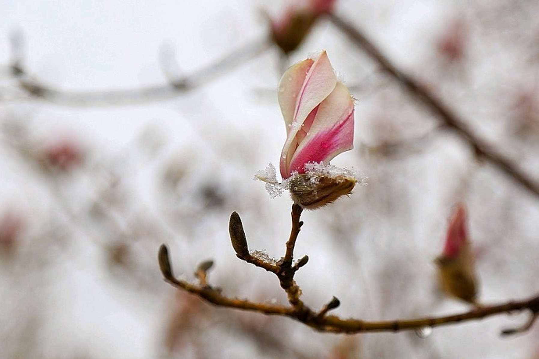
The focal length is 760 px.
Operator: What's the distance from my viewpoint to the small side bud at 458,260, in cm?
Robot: approximately 38.2 centimetres
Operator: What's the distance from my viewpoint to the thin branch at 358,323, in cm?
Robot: approximately 27.7 centimetres
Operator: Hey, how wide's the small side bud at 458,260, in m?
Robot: approximately 0.019 metres
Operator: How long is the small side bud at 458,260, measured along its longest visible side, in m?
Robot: approximately 0.046 metres
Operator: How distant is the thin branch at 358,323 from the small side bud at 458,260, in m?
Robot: approximately 0.119 metres
